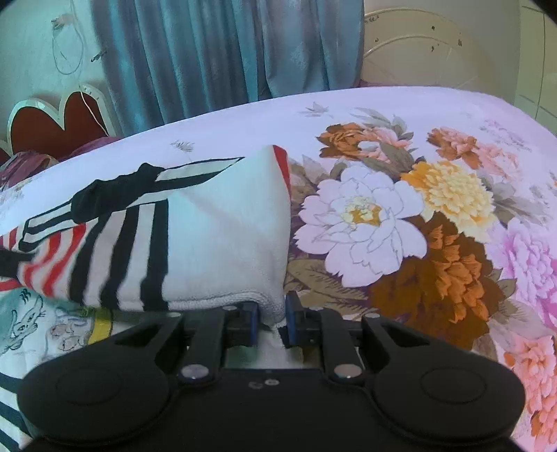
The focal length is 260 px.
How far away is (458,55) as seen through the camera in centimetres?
115.7

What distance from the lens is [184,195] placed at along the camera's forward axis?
0.22 meters

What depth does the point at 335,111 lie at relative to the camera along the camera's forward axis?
404mm

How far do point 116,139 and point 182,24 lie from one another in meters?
0.83

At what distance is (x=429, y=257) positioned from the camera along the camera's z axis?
18.1cm

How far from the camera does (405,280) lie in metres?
0.17

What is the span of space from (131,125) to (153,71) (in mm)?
381

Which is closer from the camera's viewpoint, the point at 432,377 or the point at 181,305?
the point at 432,377

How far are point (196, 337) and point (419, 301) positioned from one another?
0.15 meters

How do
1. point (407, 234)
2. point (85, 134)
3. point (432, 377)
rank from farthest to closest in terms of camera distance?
point (85, 134) → point (407, 234) → point (432, 377)

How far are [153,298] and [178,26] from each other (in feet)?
4.96

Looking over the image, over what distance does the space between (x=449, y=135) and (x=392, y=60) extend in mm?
1409

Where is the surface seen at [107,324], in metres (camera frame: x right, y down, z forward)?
(-0.124, 0.066, 0.154)

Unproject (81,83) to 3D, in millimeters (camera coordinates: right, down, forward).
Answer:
(-1236, -974, 1086)

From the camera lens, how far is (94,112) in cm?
123.0

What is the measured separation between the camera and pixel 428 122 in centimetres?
34.7

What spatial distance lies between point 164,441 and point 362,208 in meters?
0.23

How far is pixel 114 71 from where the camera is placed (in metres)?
1.07

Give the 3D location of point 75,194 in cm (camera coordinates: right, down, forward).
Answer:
(-32.3, -6.6, 32.2)

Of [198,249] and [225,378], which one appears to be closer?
[225,378]

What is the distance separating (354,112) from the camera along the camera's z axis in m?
0.39

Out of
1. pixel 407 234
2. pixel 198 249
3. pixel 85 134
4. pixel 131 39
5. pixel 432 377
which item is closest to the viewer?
pixel 432 377

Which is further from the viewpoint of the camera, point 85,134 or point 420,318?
point 85,134
